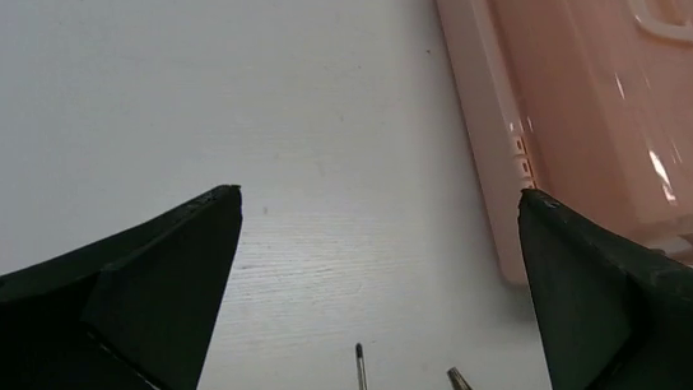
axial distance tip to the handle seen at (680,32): 0.225 m.
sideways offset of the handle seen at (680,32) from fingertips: Right: 0.222 m.
